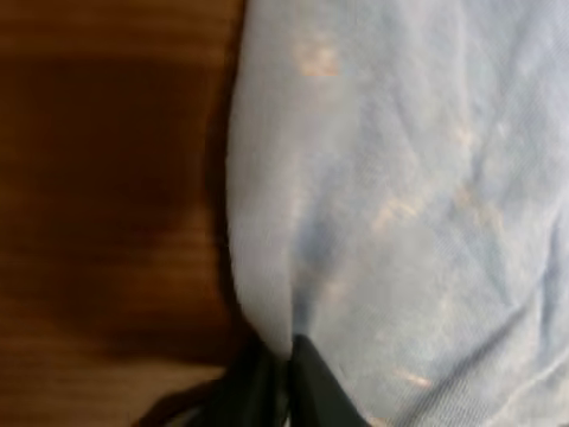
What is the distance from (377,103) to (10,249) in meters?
0.089

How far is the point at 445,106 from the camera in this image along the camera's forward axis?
9.1cm

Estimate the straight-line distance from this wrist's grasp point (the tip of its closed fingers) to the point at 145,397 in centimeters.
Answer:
3.6

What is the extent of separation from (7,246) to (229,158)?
5.3 centimetres

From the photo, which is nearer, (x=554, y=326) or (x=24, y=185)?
(x=24, y=185)

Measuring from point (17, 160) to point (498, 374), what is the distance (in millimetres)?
134

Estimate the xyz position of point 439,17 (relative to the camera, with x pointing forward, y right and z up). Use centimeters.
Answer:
(8.7, 3.5, 4.5)

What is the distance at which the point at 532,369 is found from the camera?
0.110m

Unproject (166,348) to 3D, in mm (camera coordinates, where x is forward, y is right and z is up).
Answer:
(95, -29, -33)

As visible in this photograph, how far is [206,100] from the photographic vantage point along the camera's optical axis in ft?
0.278

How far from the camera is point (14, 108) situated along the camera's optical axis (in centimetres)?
7.9

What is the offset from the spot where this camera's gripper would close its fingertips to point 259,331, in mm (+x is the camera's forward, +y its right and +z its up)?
(1, -5, 5)

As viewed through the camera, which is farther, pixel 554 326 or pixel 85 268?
pixel 554 326

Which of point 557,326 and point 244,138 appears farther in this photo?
point 557,326

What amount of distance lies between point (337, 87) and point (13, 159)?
0.072 meters

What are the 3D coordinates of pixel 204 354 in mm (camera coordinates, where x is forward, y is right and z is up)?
(97, -20, -36)

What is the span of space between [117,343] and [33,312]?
20mm

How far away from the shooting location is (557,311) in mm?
108

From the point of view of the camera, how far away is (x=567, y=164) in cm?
10.0

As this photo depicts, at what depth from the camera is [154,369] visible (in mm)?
96

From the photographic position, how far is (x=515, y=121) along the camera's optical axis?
0.313 ft

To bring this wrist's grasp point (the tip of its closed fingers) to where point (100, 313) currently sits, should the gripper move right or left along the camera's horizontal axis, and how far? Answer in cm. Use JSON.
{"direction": "left", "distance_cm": 4.2}

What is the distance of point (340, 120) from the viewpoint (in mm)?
88

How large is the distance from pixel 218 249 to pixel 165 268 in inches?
0.52
